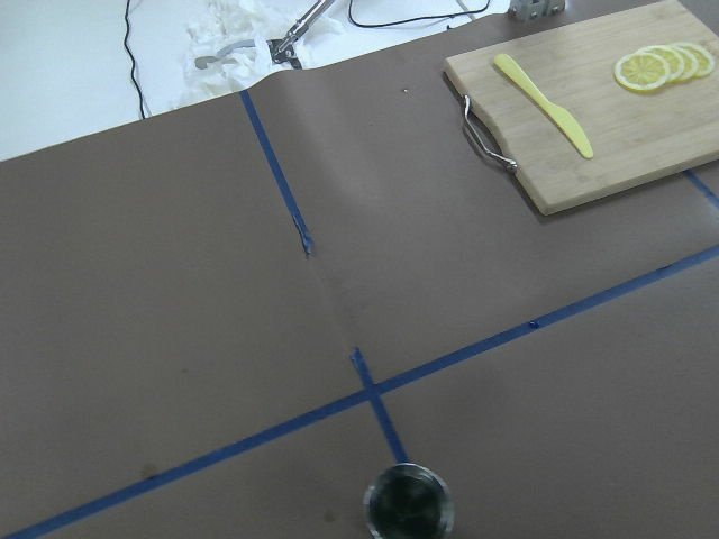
Tell me how far into the scene the spot at pixel (637, 483) sits, measured from the camera. -> 0.399 m
Estimate the real-world distance between the spot at pixel (91, 66) and the spot at pixel (274, 439). -> 0.699 m
If I'm looking through this camera, how far away is the spot at pixel (274, 439)? -> 0.425 m
What distance separates the spot at pixel (32, 403) from the spot at pixel (500, 475)? -> 0.395 m
